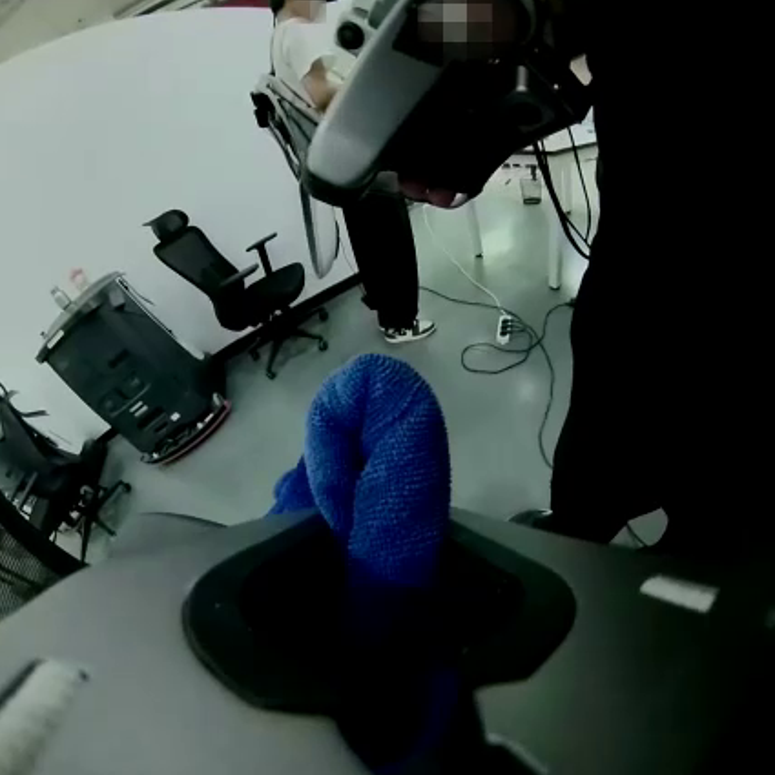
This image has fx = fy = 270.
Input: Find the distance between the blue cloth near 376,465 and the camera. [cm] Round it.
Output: about 9cm
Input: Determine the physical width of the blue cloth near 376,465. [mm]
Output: about 55mm
